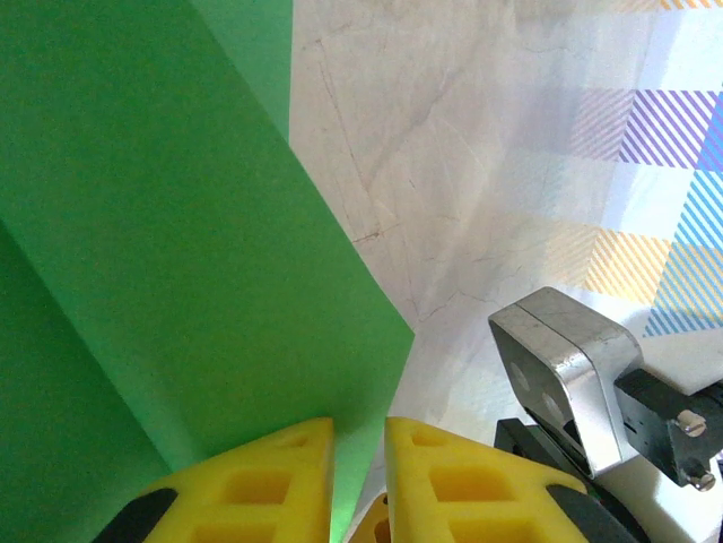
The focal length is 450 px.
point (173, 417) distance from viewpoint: 0.077 m
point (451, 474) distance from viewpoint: 0.071 m
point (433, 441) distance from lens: 0.079 m
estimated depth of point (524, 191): 0.251 m
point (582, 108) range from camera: 0.309 m
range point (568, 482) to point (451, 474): 0.017 m
